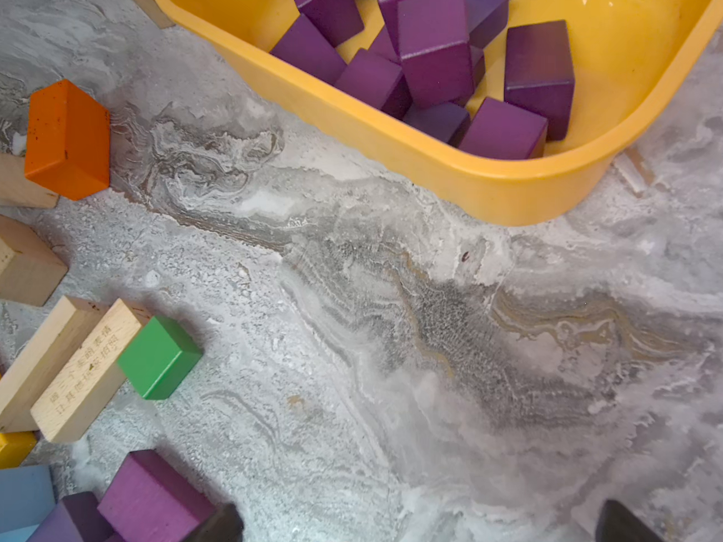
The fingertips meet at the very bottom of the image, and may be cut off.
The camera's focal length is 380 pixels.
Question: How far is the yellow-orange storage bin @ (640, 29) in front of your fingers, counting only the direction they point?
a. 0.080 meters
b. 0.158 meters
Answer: b

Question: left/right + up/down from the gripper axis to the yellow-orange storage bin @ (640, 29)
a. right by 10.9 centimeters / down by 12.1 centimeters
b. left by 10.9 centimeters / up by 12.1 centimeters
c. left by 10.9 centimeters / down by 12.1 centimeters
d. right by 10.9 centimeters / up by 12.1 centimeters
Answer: d

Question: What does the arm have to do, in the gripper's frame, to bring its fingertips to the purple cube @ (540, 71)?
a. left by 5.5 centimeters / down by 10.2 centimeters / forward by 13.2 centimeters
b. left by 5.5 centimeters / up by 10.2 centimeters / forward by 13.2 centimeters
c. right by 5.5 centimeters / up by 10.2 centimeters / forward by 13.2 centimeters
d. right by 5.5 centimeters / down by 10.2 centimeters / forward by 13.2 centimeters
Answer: c

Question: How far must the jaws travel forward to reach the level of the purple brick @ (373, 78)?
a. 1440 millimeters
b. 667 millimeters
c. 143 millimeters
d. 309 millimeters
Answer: c

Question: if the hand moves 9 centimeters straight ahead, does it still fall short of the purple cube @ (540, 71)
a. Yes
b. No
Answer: a

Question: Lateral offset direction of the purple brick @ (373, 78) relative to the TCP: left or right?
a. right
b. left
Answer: b

